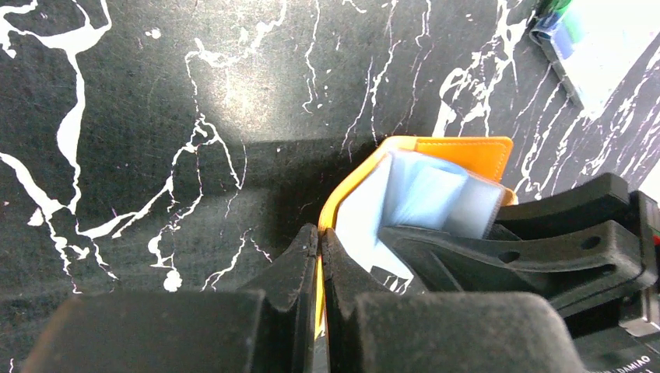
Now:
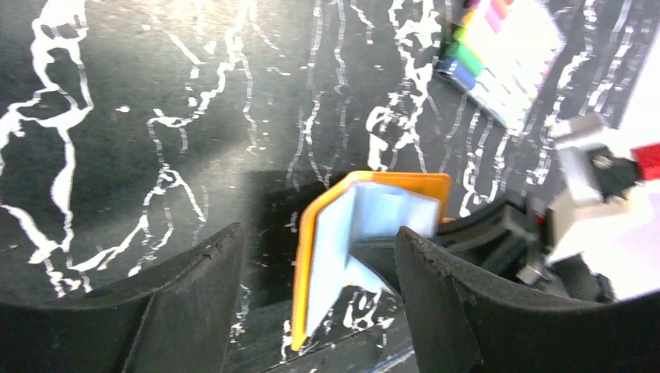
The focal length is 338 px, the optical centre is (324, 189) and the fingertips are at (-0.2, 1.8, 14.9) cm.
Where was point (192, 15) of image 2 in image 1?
out of view
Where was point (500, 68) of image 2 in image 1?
[599, 36]
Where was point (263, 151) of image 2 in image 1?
[319, 109]
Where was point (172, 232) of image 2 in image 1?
[201, 199]
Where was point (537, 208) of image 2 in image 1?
[654, 225]
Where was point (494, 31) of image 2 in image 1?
out of view
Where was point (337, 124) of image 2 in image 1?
[407, 85]
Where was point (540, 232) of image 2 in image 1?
[656, 265]
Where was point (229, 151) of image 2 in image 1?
[279, 105]
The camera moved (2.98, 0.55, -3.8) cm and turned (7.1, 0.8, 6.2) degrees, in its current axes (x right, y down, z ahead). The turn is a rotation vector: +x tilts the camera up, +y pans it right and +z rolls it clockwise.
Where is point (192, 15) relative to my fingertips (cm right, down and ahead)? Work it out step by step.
Same point in image 1: out of view, so can't triangulate
Estimated depth ≈ 16.2 cm
Right of the camera ≈ -6.4 cm
Down from the camera ≈ -8.5 cm
Offset = (right, down, depth) − fingertips = (-6.4, -8.5, 16.2) − (-0.2, 1.8, 14.9) = (-6.2, -10.3, 1.3) cm
Between the fingers? no
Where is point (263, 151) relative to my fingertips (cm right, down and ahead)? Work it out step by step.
Same point in image 1: (319, 109)
Lens distortion: small
Corrected for the turn = (319, 109) rotated by (-7.1, -0.8, -6.2) degrees = (308, 153)
Parallax in x = 308 − 263 = 45 px
Pixels from centre = 308 − 324 = -16 px
Depth = (focal length × move right − pixels from centre × move ahead) / parallax = (338 × 2.98 − (-16) × (-3.8)) / 45 = (1007.24 − 60.8) / 45 = 946.44 / 45 = 21.0 cm
Right of the camera = (x − centre x) × depth / focal length = (263 − 324) × 21.0 / 338 = -3.8 cm
Down from the camera = (y − centre y) × depth / focal length = (151 − 189) × 21.0 / 338 = -2.4 cm
Offset = (right, down, depth) − fingertips = (-3.8, -2.4, 21.0) − (-0.2, 1.8, 14.9) = (-3.6, -4.2, 6.1) cm
Between the fingers? no
